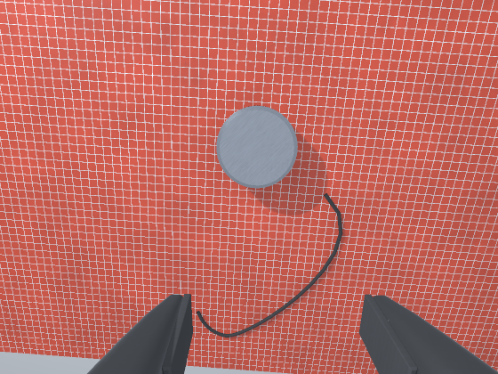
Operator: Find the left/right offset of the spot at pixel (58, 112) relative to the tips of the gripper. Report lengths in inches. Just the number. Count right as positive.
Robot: -8.6
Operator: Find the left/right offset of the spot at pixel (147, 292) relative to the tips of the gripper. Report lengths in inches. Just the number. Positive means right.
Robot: -5.5
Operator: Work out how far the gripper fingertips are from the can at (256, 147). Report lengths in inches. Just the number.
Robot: 10.4
